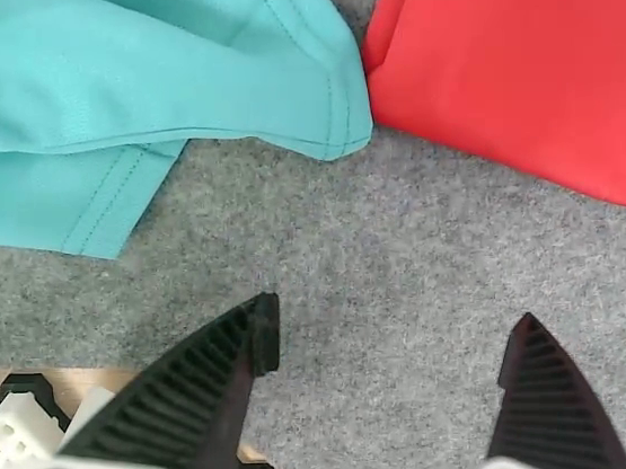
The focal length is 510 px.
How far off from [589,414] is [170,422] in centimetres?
7.5

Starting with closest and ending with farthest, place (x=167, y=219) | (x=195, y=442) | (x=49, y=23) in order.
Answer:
(x=195, y=442) < (x=49, y=23) < (x=167, y=219)

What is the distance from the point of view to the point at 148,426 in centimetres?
8.4

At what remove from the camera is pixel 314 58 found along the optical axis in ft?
0.590

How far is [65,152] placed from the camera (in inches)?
7.32

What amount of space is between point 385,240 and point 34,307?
0.471ft

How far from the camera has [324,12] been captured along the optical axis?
0.579ft

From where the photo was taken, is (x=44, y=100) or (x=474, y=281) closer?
(x=44, y=100)

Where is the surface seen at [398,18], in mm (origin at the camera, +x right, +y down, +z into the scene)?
(28, -70, 165)

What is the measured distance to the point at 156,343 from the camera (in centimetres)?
21.4

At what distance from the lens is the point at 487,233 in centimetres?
21.3

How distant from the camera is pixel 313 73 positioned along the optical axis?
0.590ft

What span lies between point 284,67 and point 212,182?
2.01 inches

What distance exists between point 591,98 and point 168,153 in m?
0.157

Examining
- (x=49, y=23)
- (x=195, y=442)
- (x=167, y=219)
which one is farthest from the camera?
(x=167, y=219)

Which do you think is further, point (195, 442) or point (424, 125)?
point (424, 125)

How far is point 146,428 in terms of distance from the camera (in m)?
0.083

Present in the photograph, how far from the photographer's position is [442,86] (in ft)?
0.570

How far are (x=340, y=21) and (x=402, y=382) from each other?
0.155 m

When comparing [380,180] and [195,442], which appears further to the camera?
[380,180]

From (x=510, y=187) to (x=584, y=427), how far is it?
0.434 feet

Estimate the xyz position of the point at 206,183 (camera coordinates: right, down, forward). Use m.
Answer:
(-0.041, -0.020, 0.195)

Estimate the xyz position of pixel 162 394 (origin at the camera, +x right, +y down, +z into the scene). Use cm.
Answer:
(-2.7, 2.8, 9.1)
